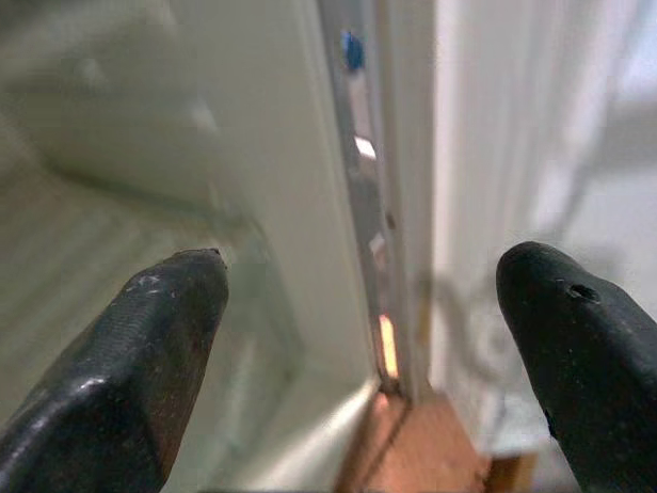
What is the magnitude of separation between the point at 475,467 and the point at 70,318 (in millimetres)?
402

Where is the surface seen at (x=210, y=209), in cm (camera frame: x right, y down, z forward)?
(-9.1, -2.8, 33.7)

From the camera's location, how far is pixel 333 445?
0.436m

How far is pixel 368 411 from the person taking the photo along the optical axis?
1.541ft

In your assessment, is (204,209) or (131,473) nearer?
(131,473)

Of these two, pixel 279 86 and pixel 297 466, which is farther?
pixel 297 466

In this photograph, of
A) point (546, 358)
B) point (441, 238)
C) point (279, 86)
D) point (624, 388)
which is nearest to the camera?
point (624, 388)

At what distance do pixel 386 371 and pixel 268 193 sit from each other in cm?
25.0

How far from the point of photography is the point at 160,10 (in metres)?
0.218

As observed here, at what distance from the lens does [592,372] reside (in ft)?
0.223

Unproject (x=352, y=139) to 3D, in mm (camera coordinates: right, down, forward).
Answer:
(13, -58, 237)

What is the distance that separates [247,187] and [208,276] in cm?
21.9

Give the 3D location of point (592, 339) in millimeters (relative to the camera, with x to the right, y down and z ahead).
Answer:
(42, 15, 68)

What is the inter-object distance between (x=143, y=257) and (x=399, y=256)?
0.177 m

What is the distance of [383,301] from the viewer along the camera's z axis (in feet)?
1.151

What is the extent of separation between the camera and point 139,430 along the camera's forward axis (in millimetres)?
65

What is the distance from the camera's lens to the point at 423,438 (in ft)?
1.533

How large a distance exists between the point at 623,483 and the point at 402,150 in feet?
0.641

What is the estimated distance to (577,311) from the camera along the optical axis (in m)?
0.072

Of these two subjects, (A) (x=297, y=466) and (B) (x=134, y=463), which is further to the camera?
(A) (x=297, y=466)

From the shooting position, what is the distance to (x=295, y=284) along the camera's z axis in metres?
0.379

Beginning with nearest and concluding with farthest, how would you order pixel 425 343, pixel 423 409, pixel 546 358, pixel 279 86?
1. pixel 546 358
2. pixel 279 86
3. pixel 425 343
4. pixel 423 409

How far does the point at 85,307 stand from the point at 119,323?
0.785 feet
